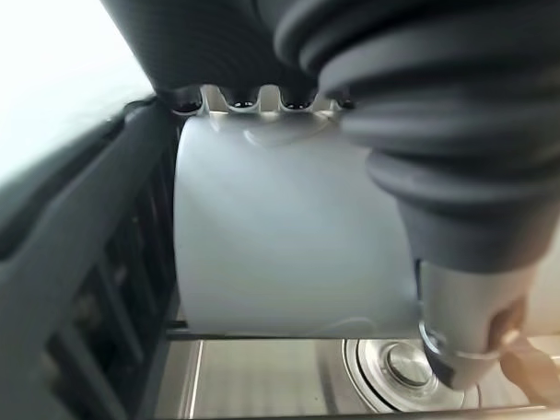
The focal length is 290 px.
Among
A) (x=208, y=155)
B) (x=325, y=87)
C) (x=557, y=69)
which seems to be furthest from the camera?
(x=208, y=155)

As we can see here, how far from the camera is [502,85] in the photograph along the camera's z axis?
42 mm

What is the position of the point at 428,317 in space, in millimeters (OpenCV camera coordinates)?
(40, 29, 76)

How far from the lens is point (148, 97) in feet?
0.330

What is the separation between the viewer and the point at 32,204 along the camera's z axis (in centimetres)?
5.8

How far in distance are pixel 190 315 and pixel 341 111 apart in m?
0.066

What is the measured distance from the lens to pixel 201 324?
0.080 metres

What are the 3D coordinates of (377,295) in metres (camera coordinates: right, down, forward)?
(0.026, 0.023, 0.077)

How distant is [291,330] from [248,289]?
1.8cm

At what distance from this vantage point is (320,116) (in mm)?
96

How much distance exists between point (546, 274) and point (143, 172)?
4.69 inches

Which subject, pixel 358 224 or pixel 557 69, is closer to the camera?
pixel 557 69

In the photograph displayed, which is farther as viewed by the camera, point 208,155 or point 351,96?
point 208,155

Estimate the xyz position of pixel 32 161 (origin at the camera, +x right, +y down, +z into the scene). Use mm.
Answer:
(-57, -11, 67)

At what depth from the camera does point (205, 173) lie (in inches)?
3.35

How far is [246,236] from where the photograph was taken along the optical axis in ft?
0.256

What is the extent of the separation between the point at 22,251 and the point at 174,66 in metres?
0.057

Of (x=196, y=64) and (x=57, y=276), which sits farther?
(x=196, y=64)

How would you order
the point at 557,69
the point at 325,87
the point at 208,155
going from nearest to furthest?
the point at 557,69 < the point at 325,87 < the point at 208,155

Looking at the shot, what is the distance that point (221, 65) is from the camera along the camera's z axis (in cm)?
7.8

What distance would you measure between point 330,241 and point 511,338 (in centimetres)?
5.1

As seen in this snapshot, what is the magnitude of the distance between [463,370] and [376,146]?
69 mm

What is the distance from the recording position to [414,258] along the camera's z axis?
2.85 inches
